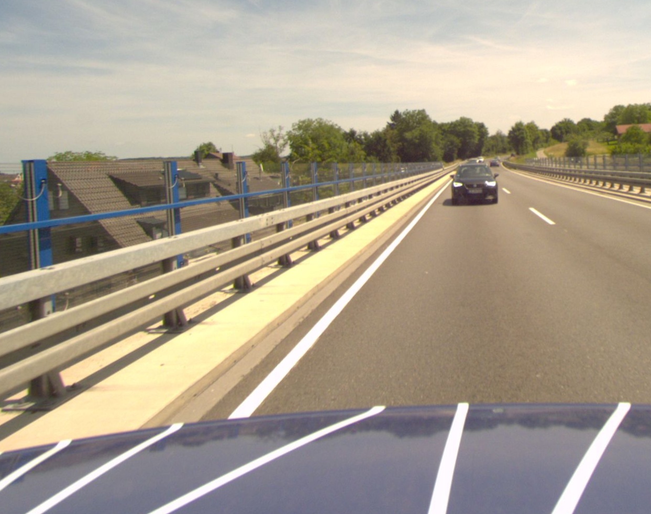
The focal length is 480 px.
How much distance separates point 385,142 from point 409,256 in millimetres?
70336

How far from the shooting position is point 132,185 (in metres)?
37.7

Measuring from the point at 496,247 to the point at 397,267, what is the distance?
91.0 inches

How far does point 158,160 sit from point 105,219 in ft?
31.6

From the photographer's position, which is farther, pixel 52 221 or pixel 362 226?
pixel 52 221

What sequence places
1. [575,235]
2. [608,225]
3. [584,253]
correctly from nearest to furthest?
[584,253] < [575,235] < [608,225]

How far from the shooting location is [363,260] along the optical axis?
8.86 metres

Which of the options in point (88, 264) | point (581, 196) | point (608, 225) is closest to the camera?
point (608, 225)

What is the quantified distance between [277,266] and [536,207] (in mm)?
12000

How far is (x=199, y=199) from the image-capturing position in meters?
42.7

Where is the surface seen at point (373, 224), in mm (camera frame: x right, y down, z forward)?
(1329, -813, 12925)

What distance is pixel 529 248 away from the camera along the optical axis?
851cm

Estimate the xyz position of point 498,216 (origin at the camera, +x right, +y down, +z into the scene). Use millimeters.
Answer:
(5159, -1050, 13577)

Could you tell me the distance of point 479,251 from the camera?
859cm

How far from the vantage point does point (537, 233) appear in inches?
404

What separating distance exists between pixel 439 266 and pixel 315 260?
7.01 feet

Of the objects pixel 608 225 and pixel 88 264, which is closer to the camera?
pixel 608 225

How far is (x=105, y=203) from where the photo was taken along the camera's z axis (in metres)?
36.4

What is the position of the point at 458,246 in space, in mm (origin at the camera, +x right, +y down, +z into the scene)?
(2663, -139, 9390)

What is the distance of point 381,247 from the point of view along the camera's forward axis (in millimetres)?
9886

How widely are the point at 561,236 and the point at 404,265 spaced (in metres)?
4.06

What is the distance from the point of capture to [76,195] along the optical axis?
35.4 m

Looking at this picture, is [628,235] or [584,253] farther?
[628,235]
